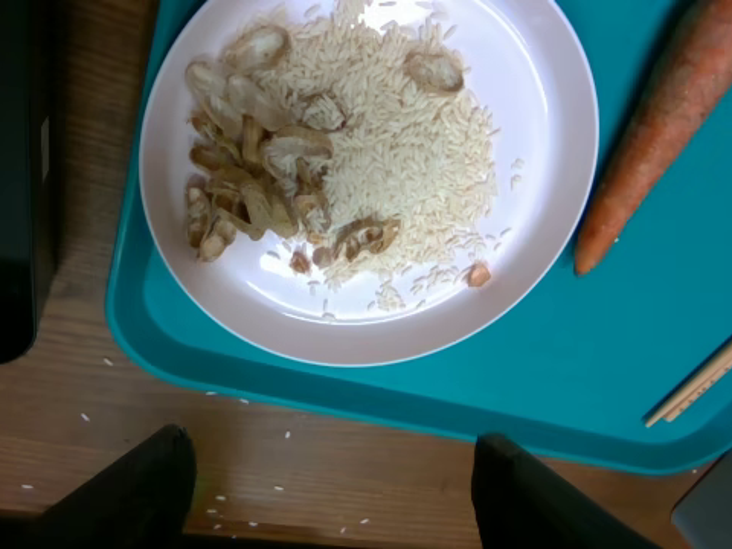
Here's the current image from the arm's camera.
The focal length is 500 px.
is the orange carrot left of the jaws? no
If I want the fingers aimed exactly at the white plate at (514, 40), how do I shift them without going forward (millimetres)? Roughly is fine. 69mm to the right, 70mm up
